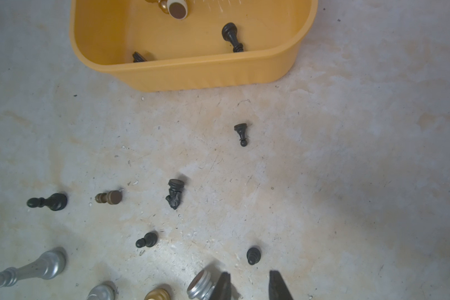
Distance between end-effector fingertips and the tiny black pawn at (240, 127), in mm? It measures 150 mm.
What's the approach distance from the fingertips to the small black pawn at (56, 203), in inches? 4.8 in.
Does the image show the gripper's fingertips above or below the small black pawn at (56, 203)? In the image, the gripper's fingertips are below the small black pawn at (56, 203).
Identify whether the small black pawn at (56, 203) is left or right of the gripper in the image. Left, no doubt.
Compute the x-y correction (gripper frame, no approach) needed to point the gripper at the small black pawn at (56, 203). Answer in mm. It's 241 mm to the left and 53 mm down.
